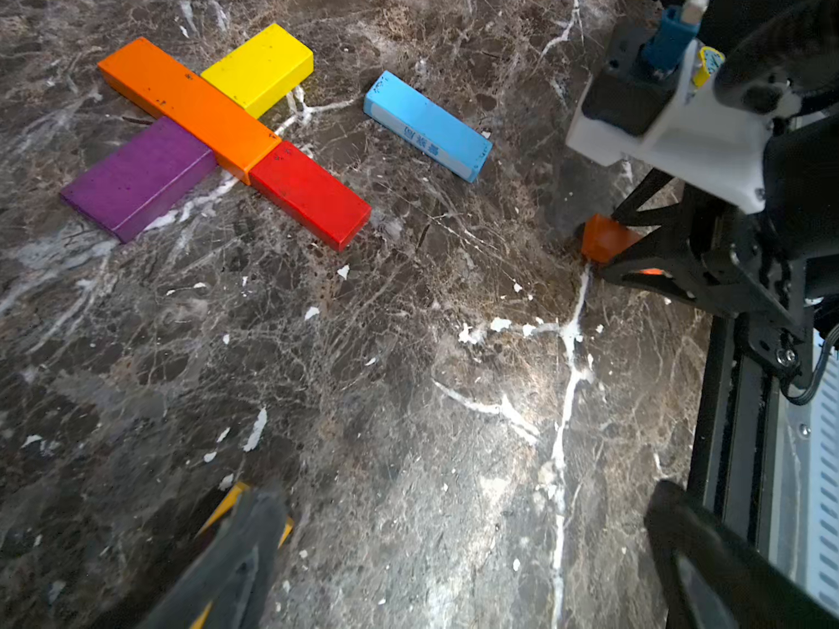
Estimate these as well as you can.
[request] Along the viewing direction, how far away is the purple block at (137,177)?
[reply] Looks like 18.0 centimeters.
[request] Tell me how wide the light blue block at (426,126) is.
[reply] 3.2 centimeters
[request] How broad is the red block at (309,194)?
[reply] Maybe 3.1 centimeters.
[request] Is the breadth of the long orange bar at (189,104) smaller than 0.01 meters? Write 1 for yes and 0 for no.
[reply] 0
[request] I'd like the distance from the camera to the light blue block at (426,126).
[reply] It's 24.8 centimeters away.
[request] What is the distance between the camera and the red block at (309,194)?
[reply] Approximately 20.6 centimeters.
